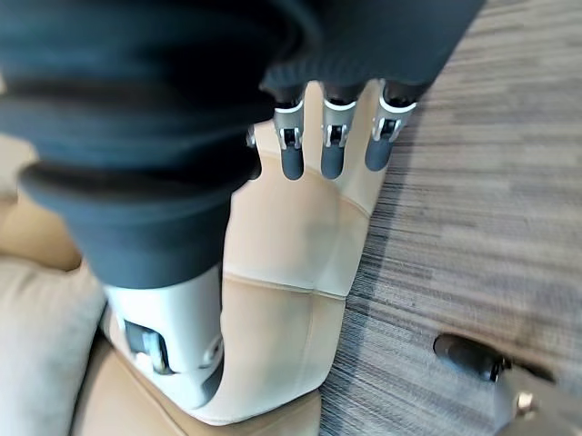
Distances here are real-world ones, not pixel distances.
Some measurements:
Q1. Distance from point column 272, row 355 to point column 401, row 308? A rough figure will do.
A1. approx. 14 inches

Q2. how far point column 124, row 326 from point column 384, row 52
A rough figure will do.
A2. approx. 4 inches

Q3. Please compare point column 272, row 355 and point column 107, row 220 and say which is nearer to the camera.
A3. point column 107, row 220

Q4. Checking: how far is point column 194, row 366 from my camera right now? A rough figure will do.
A4. approx. 4 inches

Q5. Could you estimate how far point column 401, row 308 is from the camera? A rough figure will do.
A5. approx. 25 inches

